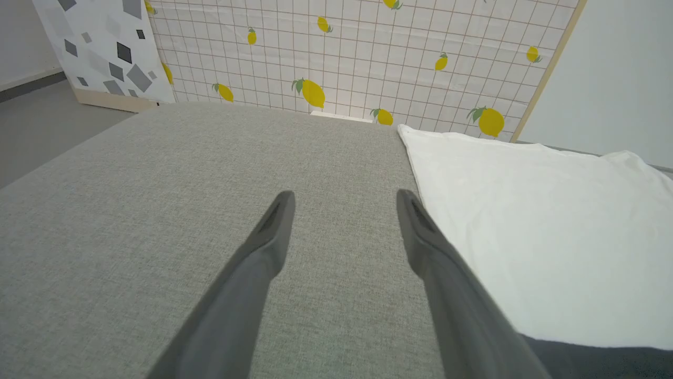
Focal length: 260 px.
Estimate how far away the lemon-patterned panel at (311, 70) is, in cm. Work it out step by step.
True size ≈ 117.6 cm
Opposite edges: (171, 70), (547, 70)
Size in the image = 547 - 171 = 376 px
Distance = focal length · true size / size in the image = 260 · 117.6 / 376 = 81.3 cm
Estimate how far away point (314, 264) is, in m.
0.18
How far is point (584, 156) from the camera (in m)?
0.36
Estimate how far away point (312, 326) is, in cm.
15.3
